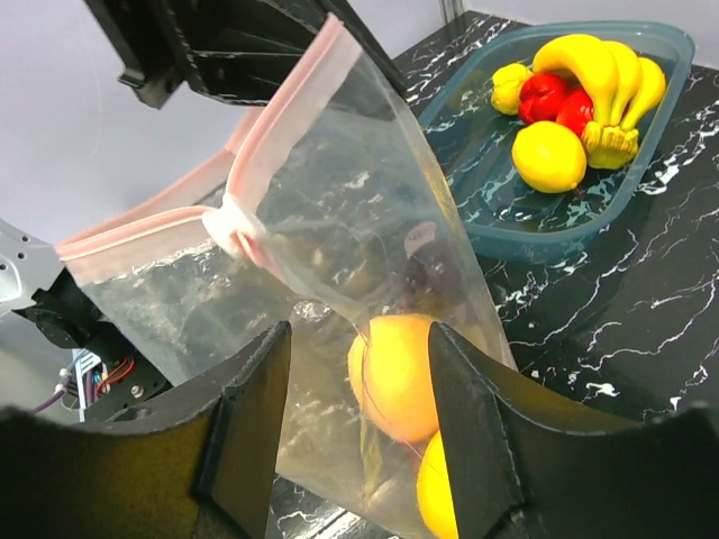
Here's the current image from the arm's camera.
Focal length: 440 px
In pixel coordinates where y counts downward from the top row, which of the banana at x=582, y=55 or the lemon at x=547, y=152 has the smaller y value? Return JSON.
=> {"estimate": "the banana"}
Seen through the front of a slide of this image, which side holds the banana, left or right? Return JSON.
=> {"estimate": "right"}
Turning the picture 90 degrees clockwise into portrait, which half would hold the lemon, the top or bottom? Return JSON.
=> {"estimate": "bottom"}
